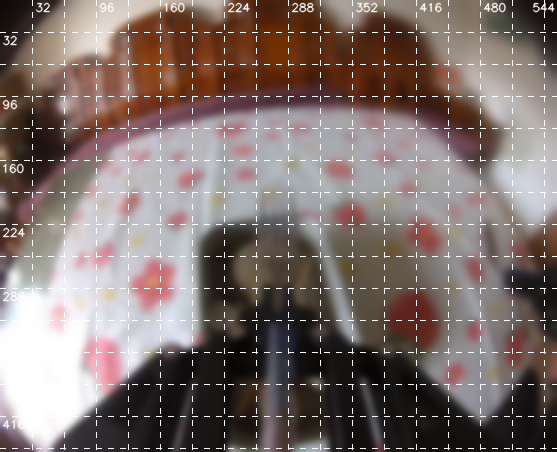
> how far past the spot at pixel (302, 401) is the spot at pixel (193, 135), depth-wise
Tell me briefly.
It's 11.6 in farther away.
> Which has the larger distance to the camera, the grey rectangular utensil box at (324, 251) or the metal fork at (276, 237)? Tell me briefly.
The grey rectangular utensil box is farther.
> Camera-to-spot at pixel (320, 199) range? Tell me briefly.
About 12.2 in.
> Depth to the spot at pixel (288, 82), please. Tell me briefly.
The depth is 38.1 in.
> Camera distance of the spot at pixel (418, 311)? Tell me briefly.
That's 8.1 in.
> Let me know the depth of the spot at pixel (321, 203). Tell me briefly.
Maybe 12.1 in.
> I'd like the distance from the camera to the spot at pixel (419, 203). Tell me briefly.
Depth: 12.2 in.
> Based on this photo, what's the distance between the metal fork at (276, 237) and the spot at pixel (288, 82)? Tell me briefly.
Straight line: 46.6 in.
